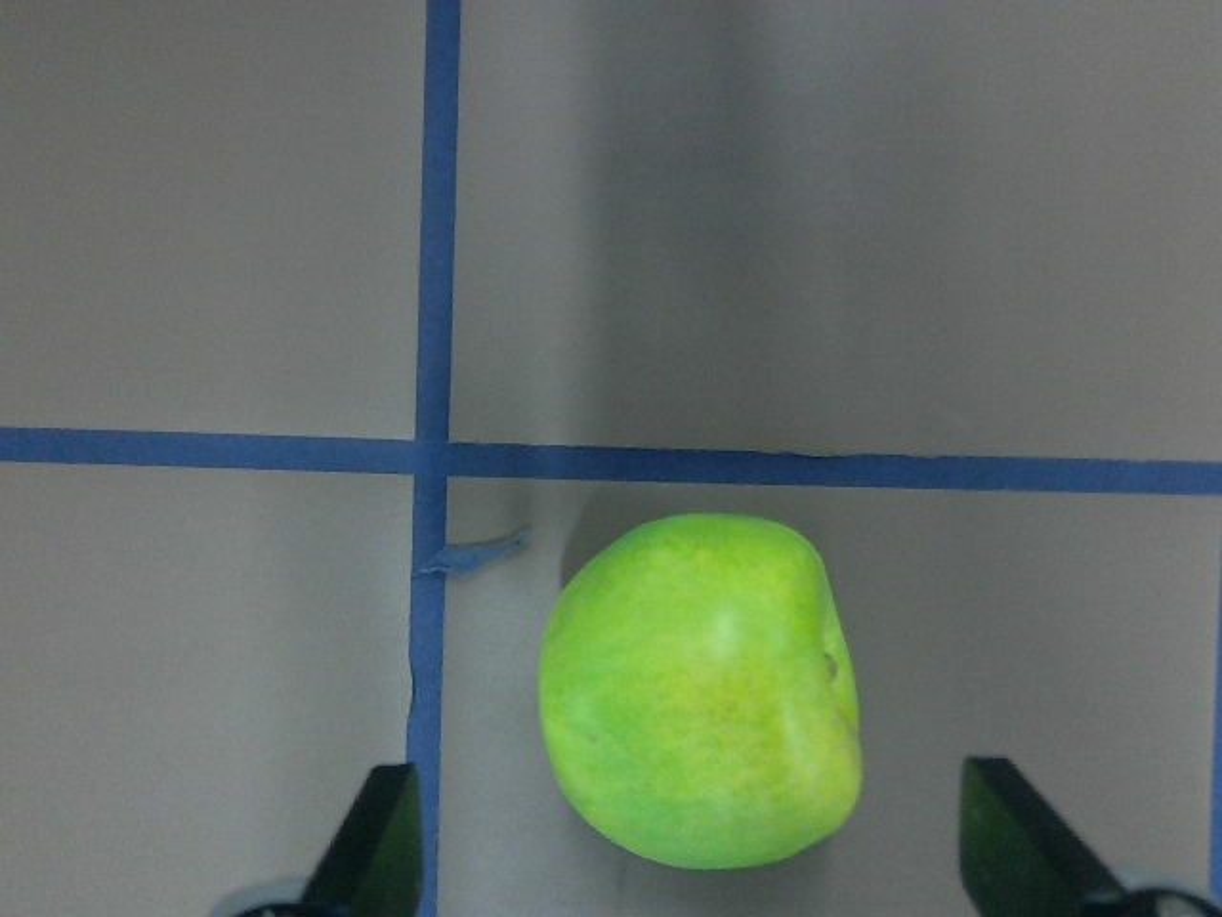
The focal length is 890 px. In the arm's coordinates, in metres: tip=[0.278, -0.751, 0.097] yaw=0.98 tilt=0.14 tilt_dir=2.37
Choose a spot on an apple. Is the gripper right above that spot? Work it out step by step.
Apple: pixel (697, 688)
Spot straight below the gripper: (674, 741)
Gap right in the image ≈ 0.004 m
Gap up in the image ≈ 0.011 m
Image right, in the arm's axes = (cos(yaw), sin(yaw)) = (cos(0.98), sin(0.98)) = (0.557, 0.830)
Image up, in the arm's axes = (-sin(yaw), cos(yaw)) = (-0.830, 0.557)
Move = gap right · image right + gap up · image up = 0.004 · (0.557, 0.830) + 0.011 · (-0.830, 0.557) = (-0.007, 0.009) m
Goal = tip + move = (0.278, -0.751) + (-0.007, 0.009) = (0.271, -0.742) m
Length of the move = √((-0.007)² + 0.009²) = 0.011 m
Lined up (within 0.02 m)? 0.011 < 0.02, so yes
